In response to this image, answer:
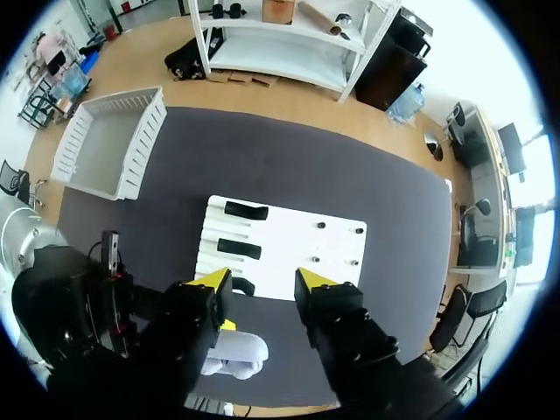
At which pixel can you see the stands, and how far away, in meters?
[247, 211], 0.286 meters

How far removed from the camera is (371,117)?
1.267m

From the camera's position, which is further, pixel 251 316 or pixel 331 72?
pixel 331 72

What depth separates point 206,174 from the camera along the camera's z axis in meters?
0.317

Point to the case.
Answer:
(234, 354)

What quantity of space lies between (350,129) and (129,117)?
4.443ft

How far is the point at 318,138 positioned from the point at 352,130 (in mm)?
1101

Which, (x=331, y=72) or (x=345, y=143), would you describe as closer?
(x=345, y=143)

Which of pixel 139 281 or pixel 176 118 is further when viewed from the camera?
pixel 176 118

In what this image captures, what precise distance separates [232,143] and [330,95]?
1.340 metres

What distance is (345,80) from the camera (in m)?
1.151

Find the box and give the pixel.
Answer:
[106, 144]

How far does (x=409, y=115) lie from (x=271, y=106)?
1.229 m

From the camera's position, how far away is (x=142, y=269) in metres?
0.273

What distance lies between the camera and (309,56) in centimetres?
117.5

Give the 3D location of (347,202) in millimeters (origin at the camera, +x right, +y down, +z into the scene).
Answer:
(148, -4, 329)

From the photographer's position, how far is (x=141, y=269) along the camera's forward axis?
0.895ft

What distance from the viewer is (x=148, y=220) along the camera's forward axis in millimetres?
291

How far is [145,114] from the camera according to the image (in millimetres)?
250

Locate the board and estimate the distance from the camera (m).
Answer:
(293, 249), 0.300 m

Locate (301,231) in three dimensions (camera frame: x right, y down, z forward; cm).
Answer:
(5.4, 4.5, 30.7)
